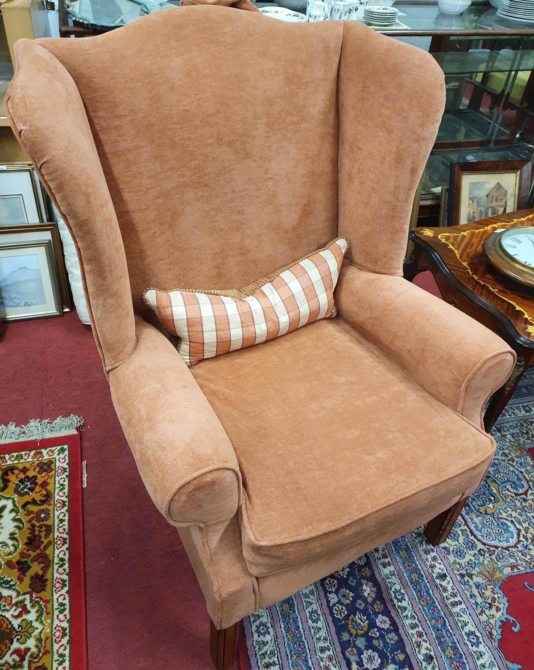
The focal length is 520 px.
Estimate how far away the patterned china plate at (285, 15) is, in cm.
174.9
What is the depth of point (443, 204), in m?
2.191
